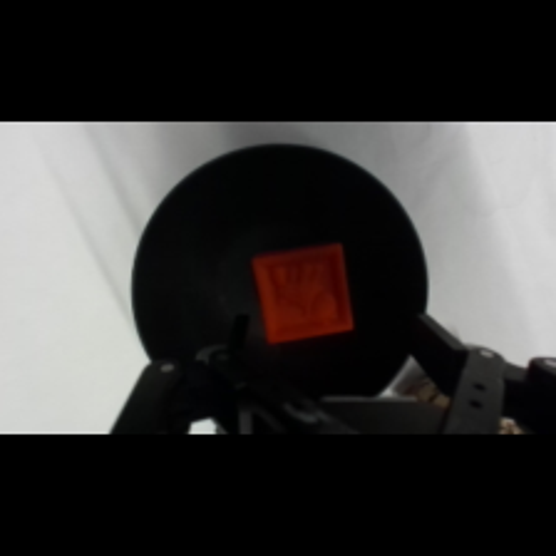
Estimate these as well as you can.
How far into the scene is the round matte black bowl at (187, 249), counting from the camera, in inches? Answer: Depth: 8.3 in.
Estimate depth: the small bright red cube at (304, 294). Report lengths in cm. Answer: 19.1 cm or so.
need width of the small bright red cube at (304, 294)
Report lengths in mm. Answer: About 57 mm, judging by the image.
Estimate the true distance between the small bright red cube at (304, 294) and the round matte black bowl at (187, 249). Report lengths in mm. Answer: Best guess: 88 mm.
